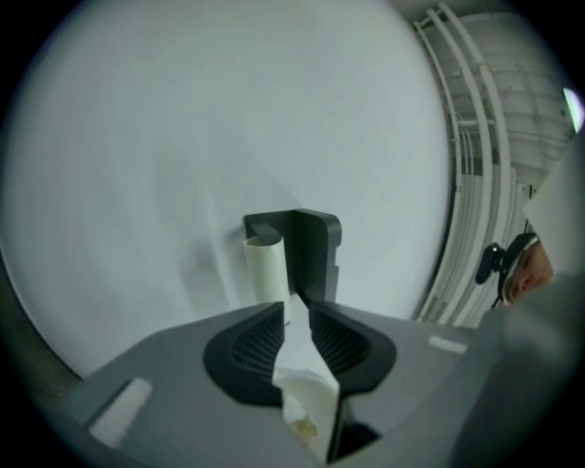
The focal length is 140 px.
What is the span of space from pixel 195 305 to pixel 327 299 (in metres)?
0.21

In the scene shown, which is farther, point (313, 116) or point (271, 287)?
point (313, 116)

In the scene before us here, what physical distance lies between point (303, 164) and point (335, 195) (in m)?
0.07

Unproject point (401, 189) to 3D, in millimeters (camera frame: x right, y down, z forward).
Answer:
(274, -111, 290)

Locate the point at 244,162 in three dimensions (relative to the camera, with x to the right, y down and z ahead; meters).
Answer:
(-0.066, -0.094, 0.165)

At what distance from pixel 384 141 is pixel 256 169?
0.953ft

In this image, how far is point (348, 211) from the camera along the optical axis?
0.24m

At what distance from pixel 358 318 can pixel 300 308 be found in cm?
22.2

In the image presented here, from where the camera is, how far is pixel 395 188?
281 mm

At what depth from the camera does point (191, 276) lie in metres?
0.17

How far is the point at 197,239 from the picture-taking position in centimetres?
16.4

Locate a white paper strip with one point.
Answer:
[306,384]

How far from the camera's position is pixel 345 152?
216 millimetres

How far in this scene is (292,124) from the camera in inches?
6.87

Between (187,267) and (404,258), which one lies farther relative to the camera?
(404,258)

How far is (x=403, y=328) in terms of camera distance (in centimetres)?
4.9

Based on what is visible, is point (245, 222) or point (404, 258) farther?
point (404, 258)

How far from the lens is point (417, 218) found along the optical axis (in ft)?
1.18
